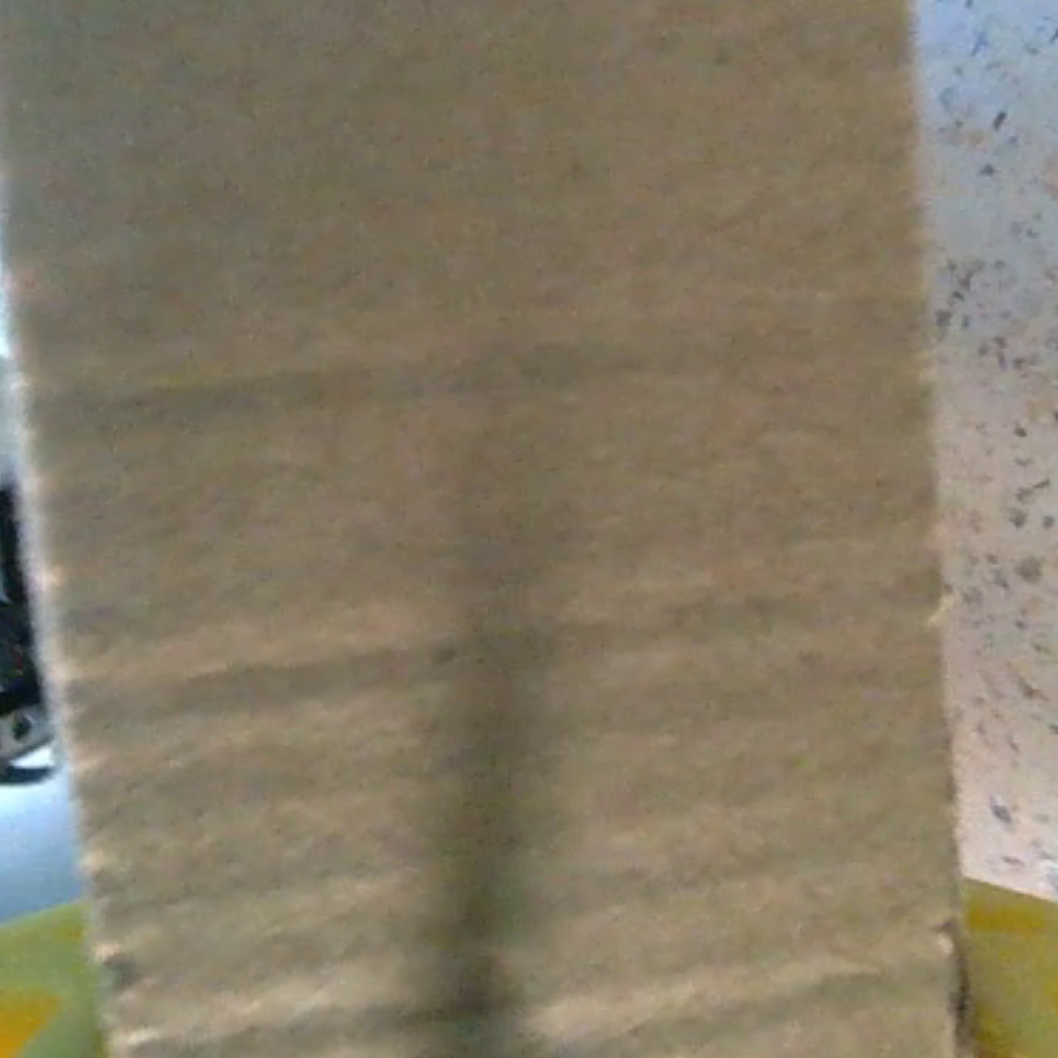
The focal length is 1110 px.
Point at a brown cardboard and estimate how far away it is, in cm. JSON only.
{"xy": [449, 177], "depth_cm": 5.5}
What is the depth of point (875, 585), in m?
0.06
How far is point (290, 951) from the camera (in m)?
0.06
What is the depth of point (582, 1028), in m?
0.06
